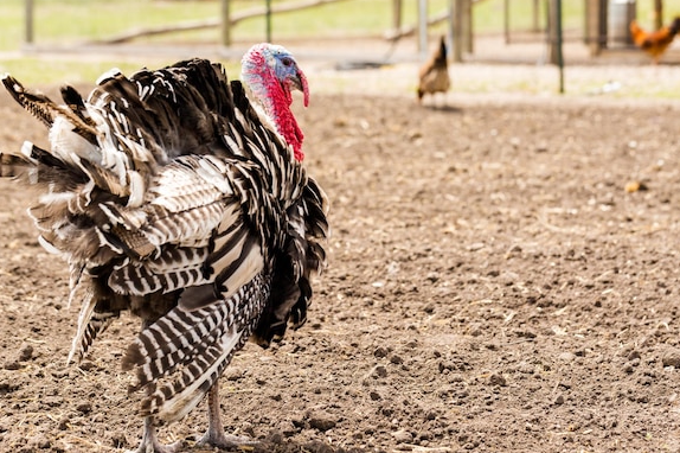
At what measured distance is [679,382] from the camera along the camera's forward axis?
506 centimetres

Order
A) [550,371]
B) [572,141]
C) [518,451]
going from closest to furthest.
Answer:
[518,451]
[550,371]
[572,141]

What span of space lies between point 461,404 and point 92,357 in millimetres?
1767

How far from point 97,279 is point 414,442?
54.4 inches

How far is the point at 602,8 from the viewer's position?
18.2 m

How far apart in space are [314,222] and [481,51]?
602 inches

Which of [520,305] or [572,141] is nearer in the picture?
[520,305]

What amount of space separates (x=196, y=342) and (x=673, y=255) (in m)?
3.85

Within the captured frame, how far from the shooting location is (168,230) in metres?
3.94

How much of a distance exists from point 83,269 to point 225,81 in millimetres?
1017

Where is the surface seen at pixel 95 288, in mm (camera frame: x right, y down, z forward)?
(-874, 222, 4208)

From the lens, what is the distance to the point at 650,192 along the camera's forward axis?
8.79 m

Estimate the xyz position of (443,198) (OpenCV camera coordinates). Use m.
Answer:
(0.78, -0.21, 8.86)

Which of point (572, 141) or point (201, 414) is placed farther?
point (572, 141)

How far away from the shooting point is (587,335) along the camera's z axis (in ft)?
18.9

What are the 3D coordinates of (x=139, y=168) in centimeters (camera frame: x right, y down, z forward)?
(-70, -20, 409)

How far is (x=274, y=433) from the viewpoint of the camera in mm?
4663

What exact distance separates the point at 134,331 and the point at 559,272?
249 cm

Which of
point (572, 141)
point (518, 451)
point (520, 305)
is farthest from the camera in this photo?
point (572, 141)

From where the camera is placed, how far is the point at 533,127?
11.7 metres

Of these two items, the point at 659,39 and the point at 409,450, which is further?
the point at 659,39

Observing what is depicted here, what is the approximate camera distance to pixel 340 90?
49.2 ft

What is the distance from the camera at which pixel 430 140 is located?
11.3 meters
